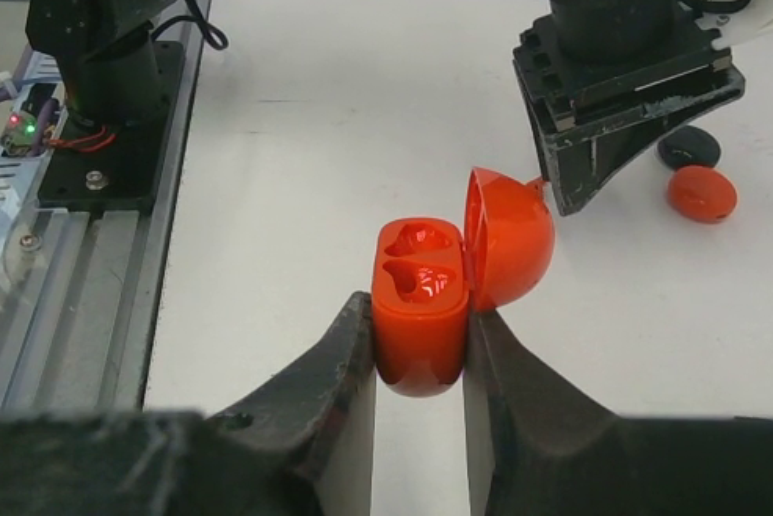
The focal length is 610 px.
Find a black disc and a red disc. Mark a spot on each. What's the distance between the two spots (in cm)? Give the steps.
Black disc: at (689, 145), depth ≈ 48.2 cm
Red disc: at (700, 192), depth ≈ 44.2 cm
Gap in the image plane ≈ 4.1 cm
Depth gap = 48.2 − 44.2 = 4.0 cm
Straight-line distance = √(gap in the image plane² + depth gap²) = √(4.1² + 4.0²) = 5.7 cm
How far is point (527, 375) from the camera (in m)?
0.09
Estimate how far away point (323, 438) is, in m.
0.07
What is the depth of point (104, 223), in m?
0.38
